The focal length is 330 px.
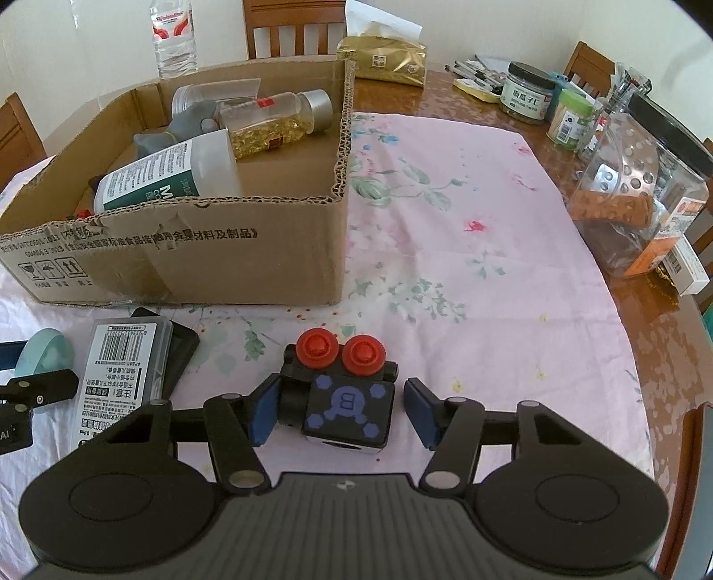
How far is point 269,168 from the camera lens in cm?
23.8

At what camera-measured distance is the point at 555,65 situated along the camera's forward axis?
0.90 m

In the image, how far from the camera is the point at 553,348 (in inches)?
6.92

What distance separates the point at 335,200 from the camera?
123 mm

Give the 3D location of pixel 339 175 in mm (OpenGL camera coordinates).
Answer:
(-3, 56, -135)

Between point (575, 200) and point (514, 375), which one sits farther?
point (575, 200)

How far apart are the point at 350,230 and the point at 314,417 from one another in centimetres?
13.8

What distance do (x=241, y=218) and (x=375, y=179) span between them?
6.29 inches

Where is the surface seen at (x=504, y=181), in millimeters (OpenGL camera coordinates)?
(147, 116, -267)

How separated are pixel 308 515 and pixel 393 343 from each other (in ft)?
0.44

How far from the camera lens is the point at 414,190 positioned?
249 mm

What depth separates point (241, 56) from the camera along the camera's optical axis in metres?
0.92

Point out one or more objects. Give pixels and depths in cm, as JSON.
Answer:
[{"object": "black blocky toy", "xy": [343, 402], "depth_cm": 12.4}]

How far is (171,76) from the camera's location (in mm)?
357

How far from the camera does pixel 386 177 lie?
25.7 cm

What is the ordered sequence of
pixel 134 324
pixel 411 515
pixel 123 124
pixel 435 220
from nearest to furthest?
pixel 411 515
pixel 134 324
pixel 435 220
pixel 123 124

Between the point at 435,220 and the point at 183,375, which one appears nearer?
the point at 183,375

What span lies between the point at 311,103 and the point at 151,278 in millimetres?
186
